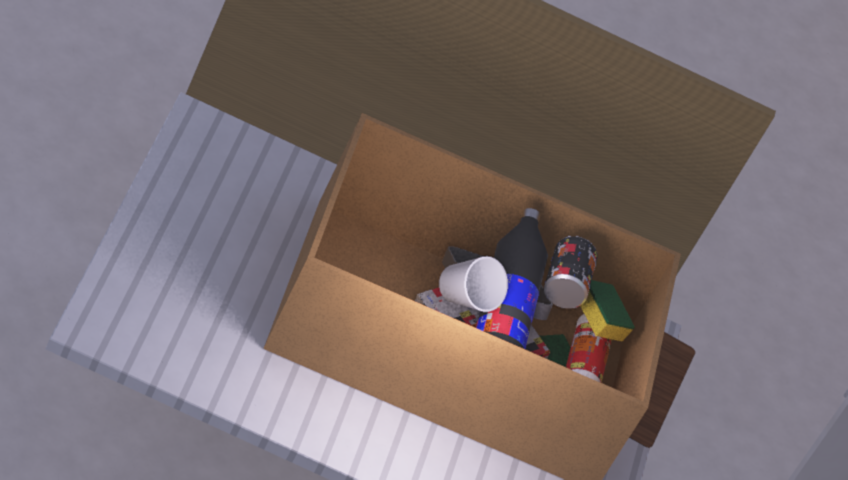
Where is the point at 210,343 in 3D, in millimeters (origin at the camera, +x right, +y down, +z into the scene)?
(-349, 169, 4594)

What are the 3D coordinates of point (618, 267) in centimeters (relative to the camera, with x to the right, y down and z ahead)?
(33.7, 4.8, 487.3)

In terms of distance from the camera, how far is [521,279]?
15.259 feet

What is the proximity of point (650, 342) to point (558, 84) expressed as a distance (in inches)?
28.47

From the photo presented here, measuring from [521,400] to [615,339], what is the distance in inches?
10.86

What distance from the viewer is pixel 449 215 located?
16.003ft

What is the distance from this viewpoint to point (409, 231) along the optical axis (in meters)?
4.919

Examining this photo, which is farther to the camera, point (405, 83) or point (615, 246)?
point (405, 83)

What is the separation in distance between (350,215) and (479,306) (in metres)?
0.411

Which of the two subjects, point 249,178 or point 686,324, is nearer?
point 249,178

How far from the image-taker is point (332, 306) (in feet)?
14.886

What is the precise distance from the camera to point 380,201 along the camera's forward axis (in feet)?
16.042

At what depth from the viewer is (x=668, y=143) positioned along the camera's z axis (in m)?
5.267

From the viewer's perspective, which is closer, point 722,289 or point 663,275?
point 663,275

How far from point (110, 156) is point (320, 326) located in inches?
62.68

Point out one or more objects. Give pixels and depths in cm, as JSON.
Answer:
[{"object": "cup", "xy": [475, 284], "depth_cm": 466.0}, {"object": "can", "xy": [570, 272], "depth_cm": 469.3}]

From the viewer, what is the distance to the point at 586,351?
4.768 m

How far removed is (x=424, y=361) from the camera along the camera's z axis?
4.571 m
